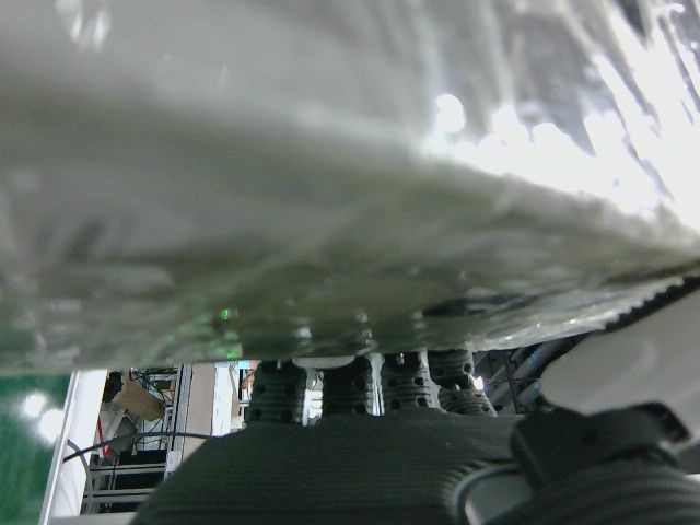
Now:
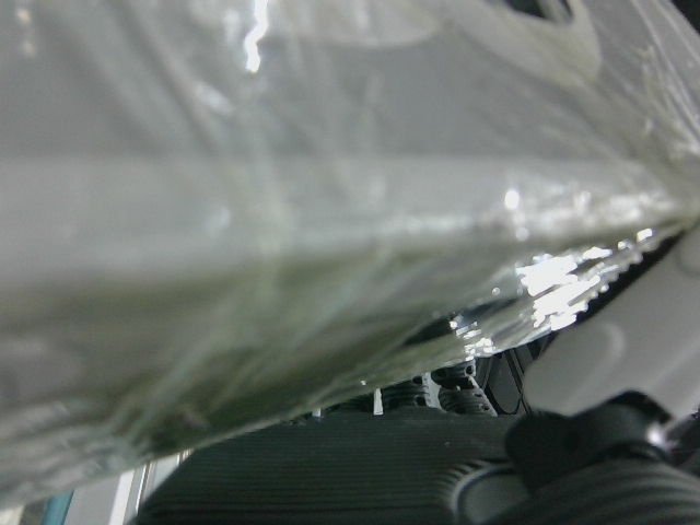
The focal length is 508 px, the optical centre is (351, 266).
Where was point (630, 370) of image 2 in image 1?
moved
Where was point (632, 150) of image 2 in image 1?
out of view
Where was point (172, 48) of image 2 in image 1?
out of view
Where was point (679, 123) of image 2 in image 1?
out of view
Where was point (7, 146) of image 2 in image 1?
out of view
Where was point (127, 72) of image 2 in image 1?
out of view
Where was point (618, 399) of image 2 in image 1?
on the gripper
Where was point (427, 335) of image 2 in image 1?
on the gripper
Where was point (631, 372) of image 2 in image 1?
moved
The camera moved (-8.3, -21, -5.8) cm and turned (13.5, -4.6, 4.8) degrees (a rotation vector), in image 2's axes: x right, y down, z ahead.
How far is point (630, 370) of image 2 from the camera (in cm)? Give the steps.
Match in image 1: it moved, so can't triangulate
Estimated depth ≈ 7.2 cm
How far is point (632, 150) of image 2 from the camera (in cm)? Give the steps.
Match in image 1: out of view, so can't triangulate
Estimated depth ≈ 9.4 cm
